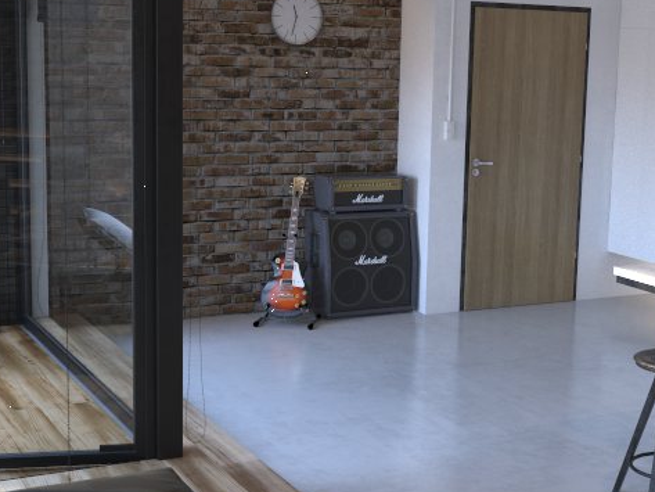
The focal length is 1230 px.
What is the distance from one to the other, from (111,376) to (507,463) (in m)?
1.80

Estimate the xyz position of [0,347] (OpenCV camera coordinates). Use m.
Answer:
(-1.23, 0.38, 4.79)

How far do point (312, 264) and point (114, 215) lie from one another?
3.65 meters

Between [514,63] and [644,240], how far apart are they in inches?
62.2

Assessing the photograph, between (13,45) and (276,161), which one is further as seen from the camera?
(276,161)

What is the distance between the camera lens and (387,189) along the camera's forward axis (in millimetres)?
8309

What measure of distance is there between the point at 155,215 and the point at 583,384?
3.00 metres

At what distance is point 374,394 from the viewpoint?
6518 mm

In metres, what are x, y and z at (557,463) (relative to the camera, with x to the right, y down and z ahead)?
(1.03, 0.98, 5.46)

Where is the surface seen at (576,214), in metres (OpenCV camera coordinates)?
(1.81, -0.23, 8.81)

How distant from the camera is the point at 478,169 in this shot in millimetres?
8397

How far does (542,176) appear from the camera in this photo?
8.63 meters

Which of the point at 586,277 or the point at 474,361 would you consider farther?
the point at 586,277

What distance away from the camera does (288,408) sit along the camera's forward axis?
626 cm

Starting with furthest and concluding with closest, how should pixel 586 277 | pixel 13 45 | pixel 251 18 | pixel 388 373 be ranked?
1. pixel 586 277
2. pixel 251 18
3. pixel 388 373
4. pixel 13 45

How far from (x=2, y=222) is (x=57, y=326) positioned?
17.4 inches

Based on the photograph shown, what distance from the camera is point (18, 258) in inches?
187

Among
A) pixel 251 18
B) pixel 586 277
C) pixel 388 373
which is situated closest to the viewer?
pixel 388 373

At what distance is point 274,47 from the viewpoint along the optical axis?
8132 millimetres

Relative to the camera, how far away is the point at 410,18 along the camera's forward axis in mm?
8377

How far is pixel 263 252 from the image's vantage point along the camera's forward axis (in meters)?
8.33

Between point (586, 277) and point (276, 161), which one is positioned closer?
point (276, 161)

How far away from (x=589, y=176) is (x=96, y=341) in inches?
195
